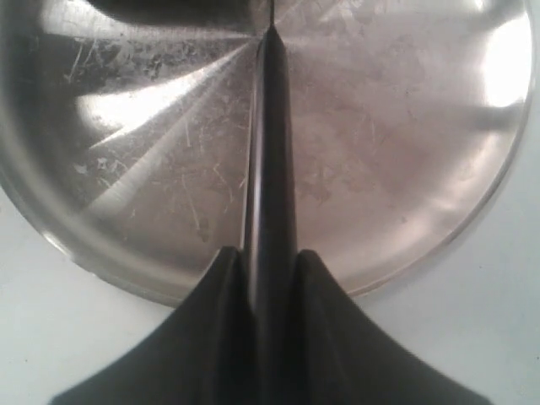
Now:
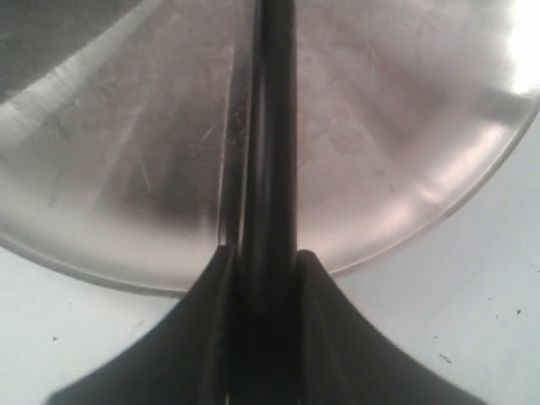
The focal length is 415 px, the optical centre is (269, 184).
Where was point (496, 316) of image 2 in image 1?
out of view
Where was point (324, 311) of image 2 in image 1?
on the gripper
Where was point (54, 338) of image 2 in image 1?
hidden
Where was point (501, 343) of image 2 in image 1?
out of view
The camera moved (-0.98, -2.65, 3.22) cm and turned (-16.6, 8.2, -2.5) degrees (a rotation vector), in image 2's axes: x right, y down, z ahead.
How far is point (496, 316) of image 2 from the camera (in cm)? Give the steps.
Match in image 1: out of view, so can't triangulate
Estimated depth ≈ 18.0 cm
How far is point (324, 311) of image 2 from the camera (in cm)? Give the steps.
Match in image 1: it moves with the camera, so can't triangulate
Estimated depth ≈ 8.3 cm
